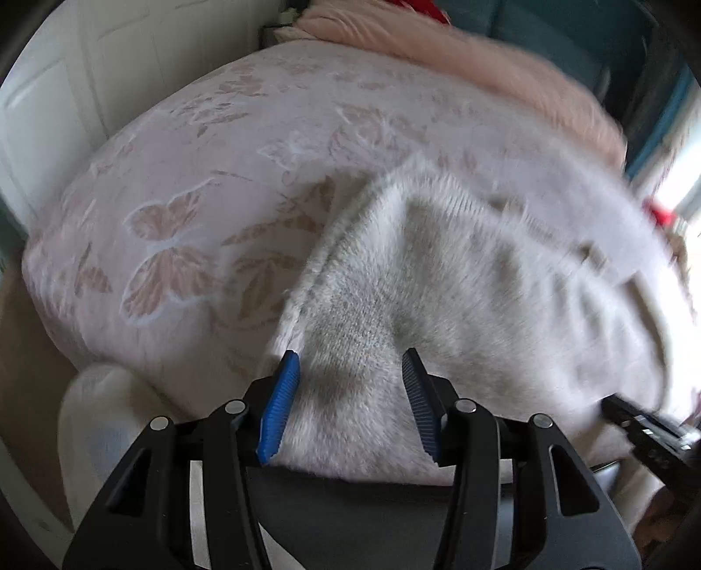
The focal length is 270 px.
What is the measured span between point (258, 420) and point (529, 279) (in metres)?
0.191

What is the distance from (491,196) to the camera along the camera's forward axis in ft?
0.903

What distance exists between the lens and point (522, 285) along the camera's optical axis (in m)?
0.162

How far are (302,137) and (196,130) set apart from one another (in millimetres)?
139

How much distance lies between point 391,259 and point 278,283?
74mm

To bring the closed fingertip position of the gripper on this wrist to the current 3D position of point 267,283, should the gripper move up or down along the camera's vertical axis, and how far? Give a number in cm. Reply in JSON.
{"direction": "up", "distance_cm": 3.6}

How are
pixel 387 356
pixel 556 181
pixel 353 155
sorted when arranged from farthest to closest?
pixel 556 181
pixel 353 155
pixel 387 356

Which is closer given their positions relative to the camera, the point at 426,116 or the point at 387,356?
the point at 387,356

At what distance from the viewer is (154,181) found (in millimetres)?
201

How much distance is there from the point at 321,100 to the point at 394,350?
36.8 cm

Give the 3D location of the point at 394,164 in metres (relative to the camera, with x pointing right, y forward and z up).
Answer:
(0.049, 0.268, 0.131)

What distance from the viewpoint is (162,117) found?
0.869 feet

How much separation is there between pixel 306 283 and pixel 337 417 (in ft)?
0.225

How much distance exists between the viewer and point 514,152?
14.91 inches

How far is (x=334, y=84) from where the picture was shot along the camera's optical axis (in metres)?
0.378

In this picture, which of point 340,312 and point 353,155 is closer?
point 340,312

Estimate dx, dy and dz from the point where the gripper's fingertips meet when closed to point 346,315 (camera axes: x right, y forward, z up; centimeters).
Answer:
(-0.1, 0.8, 2.0)

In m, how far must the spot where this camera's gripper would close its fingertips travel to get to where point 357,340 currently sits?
0.009

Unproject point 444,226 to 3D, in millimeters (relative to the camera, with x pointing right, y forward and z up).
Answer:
(66, 177, 41)

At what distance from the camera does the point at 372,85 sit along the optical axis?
15.97 inches

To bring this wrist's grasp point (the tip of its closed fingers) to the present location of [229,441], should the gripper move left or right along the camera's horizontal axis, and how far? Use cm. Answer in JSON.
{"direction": "left", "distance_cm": 3.2}

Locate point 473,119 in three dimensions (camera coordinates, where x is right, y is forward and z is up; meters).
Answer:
(0.244, 0.418, 0.326)

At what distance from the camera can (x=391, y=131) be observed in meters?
0.311

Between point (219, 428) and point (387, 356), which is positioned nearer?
point (219, 428)

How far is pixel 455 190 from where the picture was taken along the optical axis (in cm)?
21.1

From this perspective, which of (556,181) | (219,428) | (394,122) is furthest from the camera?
(556,181)

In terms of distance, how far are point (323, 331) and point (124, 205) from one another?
229 mm
